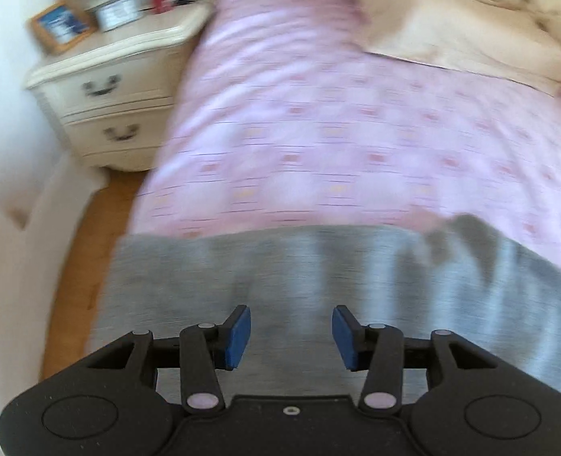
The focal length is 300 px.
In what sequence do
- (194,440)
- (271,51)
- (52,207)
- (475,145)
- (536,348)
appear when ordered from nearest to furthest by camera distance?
(194,440), (536,348), (475,145), (271,51), (52,207)

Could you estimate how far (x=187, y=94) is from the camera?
0.366m

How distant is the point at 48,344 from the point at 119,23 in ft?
2.980

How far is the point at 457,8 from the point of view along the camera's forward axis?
0.397 meters

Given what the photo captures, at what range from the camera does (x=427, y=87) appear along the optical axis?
365 millimetres

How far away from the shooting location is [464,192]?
0.847 ft

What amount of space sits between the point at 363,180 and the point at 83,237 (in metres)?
0.924

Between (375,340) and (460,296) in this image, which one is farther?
(460,296)

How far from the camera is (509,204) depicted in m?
0.250

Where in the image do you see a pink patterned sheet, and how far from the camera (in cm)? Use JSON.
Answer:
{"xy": [350, 141], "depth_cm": 29.5}

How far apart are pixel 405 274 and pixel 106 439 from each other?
194 mm

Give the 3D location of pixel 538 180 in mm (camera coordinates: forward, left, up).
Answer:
(270, -317, 64)

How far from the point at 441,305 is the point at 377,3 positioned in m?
0.597

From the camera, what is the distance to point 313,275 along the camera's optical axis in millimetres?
199

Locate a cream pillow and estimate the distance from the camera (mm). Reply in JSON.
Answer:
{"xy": [471, 48], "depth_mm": 422}

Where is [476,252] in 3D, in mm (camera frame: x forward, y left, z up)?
(191, -146, -17)

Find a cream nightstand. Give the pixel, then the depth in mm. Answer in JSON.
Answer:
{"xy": [117, 88], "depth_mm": 616}

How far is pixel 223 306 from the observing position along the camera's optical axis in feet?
0.623

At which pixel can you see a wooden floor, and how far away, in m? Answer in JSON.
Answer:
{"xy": [88, 230], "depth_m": 0.854}

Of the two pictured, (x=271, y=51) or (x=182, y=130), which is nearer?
(x=182, y=130)

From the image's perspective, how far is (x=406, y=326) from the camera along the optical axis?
0.182 metres
